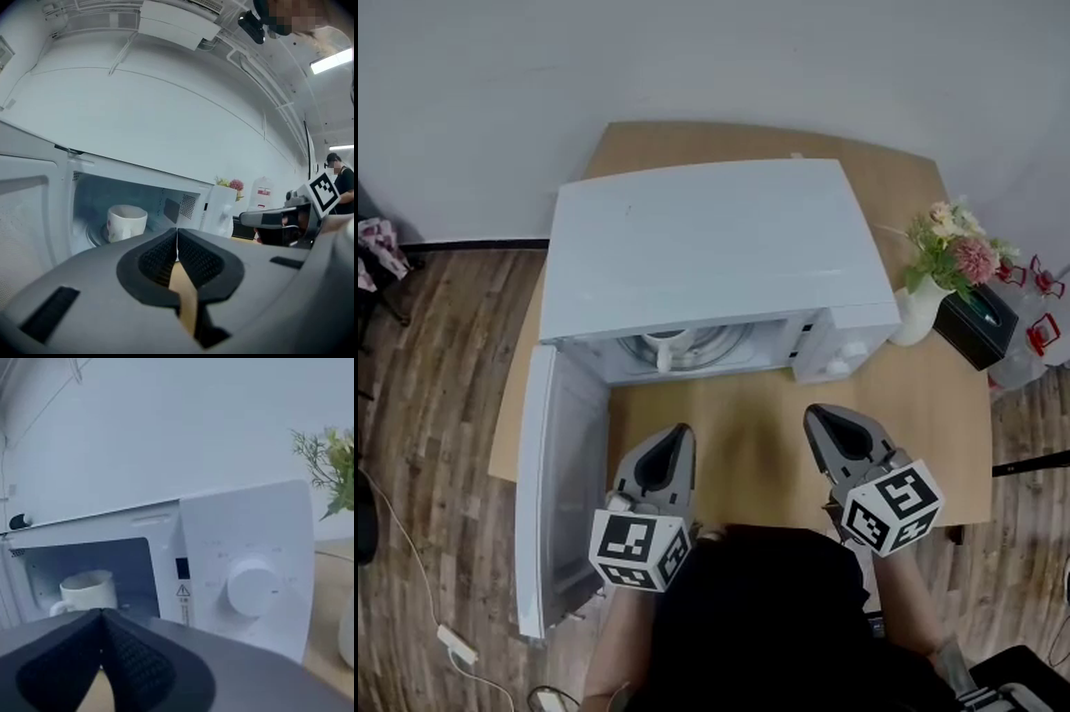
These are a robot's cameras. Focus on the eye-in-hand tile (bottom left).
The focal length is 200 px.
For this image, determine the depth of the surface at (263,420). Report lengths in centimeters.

~78.4 centimeters

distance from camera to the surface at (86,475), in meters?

~1.294 meters

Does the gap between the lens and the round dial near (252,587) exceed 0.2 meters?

nope

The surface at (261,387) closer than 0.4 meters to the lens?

nope

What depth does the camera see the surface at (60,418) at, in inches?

~50.6 inches

